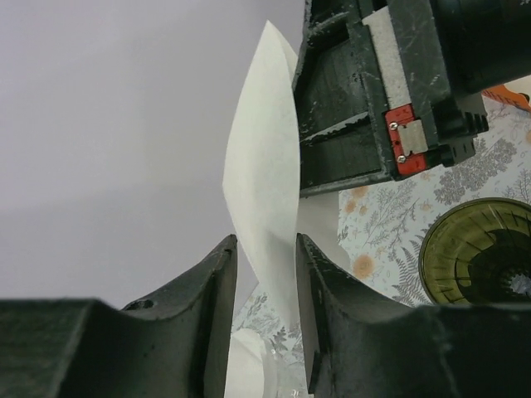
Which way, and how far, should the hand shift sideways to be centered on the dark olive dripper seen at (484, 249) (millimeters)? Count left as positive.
-200

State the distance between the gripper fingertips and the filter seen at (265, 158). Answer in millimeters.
41

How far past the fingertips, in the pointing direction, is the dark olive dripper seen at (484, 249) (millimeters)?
75

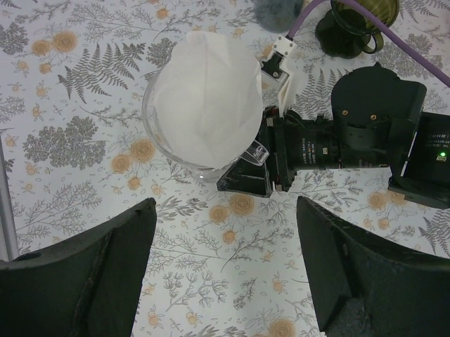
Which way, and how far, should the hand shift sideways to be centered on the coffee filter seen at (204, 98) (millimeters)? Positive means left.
18

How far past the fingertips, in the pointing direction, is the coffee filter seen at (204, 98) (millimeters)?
110

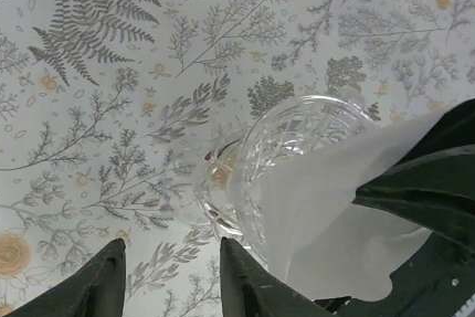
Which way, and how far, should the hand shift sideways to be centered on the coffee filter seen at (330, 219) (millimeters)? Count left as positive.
-78

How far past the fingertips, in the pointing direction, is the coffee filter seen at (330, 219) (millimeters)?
45

